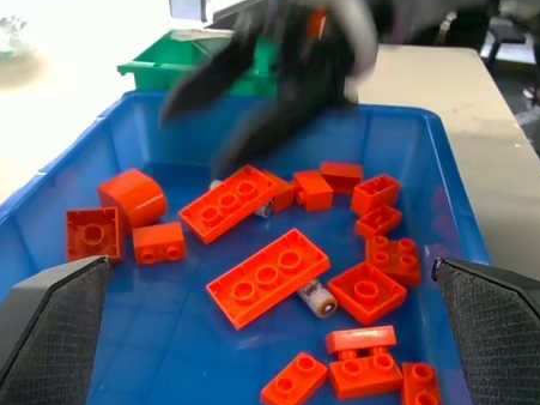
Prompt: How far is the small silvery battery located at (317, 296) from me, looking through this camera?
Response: 9.9in.

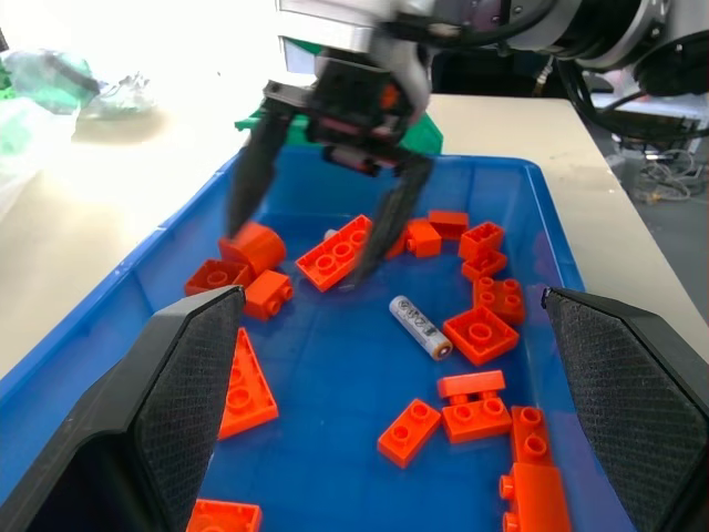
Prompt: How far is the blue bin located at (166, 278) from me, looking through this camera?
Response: 10.0in.

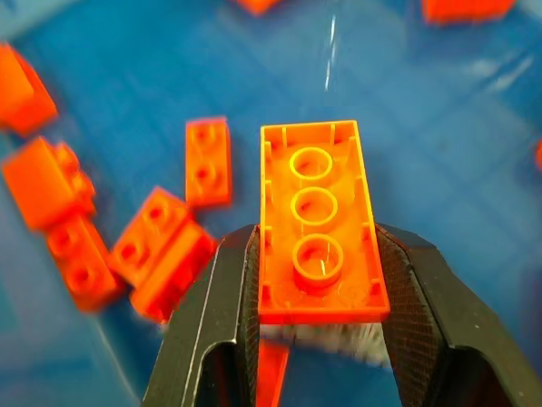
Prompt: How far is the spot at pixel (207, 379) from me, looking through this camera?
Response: 2.2in.

